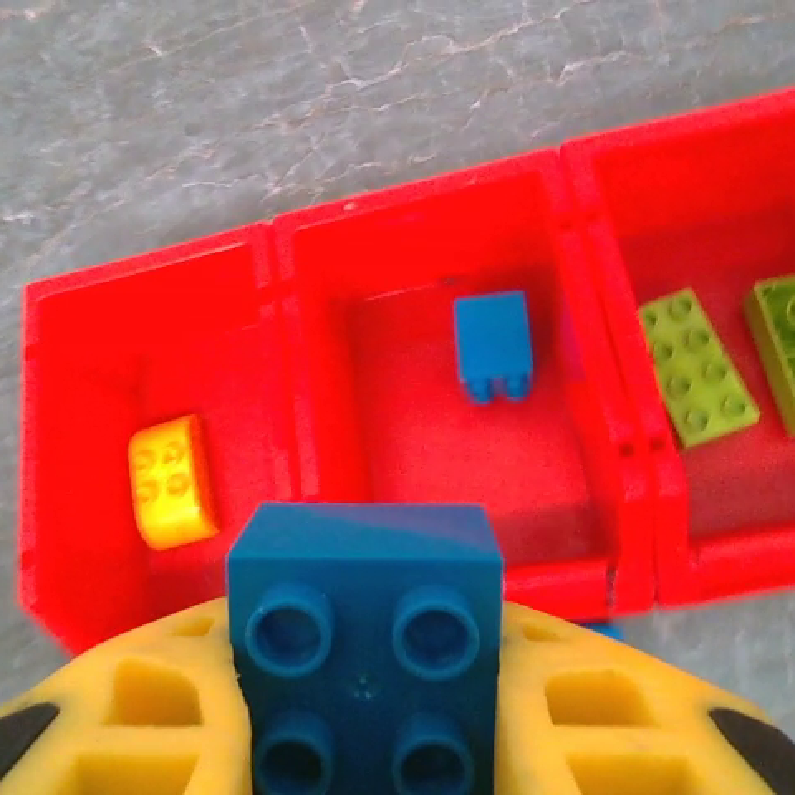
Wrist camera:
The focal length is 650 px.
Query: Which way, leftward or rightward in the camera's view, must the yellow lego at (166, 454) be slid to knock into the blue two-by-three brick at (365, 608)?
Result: rightward
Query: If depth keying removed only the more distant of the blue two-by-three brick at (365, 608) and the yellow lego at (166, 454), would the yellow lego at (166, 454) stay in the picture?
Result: no
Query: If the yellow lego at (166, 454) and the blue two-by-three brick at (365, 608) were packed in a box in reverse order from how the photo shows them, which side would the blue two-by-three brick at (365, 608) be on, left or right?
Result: left
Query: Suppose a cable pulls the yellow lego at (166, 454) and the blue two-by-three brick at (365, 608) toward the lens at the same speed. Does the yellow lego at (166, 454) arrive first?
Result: no
